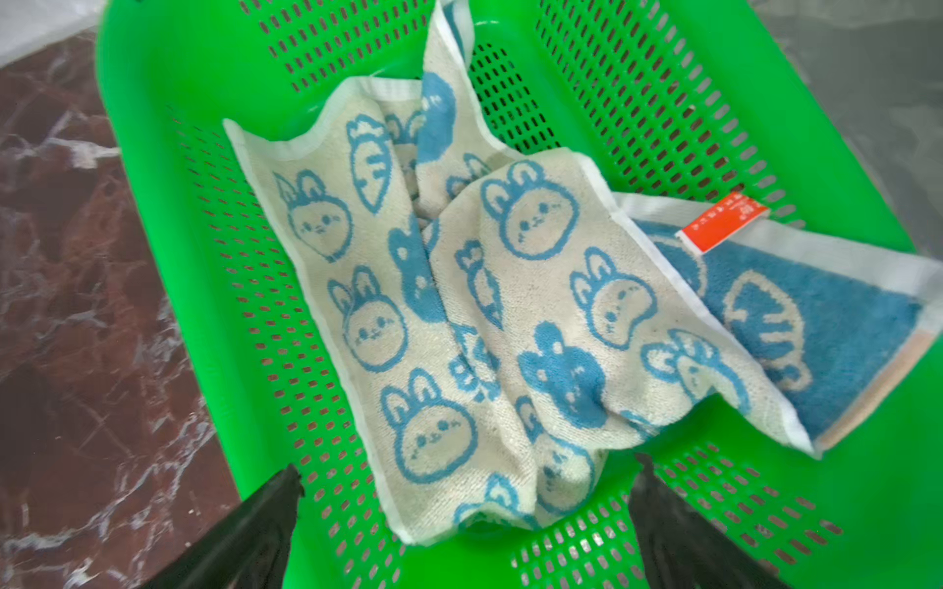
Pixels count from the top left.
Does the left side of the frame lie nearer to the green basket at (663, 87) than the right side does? No.
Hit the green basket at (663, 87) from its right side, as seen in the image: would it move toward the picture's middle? Yes.
